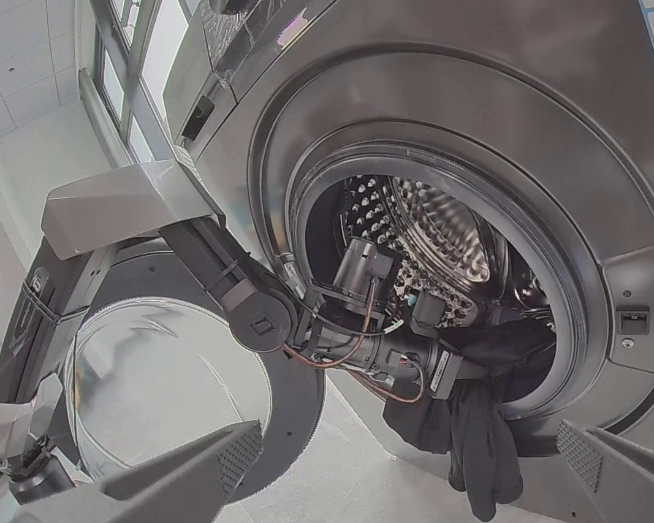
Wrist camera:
Of pixel column 324, row 443 and pixel column 550, row 164, the lower depth value goes to pixel column 550, row 164.
distance from pixel column 324, row 443 to pixel column 550, row 164 is roughly 88 cm
In this image, pixel column 173, row 29 is behind pixel column 338, row 461 by roughly 86 cm.
From the lens, pixel column 569, row 484 is about 26 cm away.
Looking through the camera, pixel column 248, row 183 is about 38 cm away.
From the lens, pixel column 322, row 165 is about 27 cm away.
The real-world distance between pixel column 322, row 165 and pixel column 248, row 183 is approximately 14 cm.
The 3D distance between pixel column 569, row 484 and pixel column 173, row 29 comes to 243 cm.
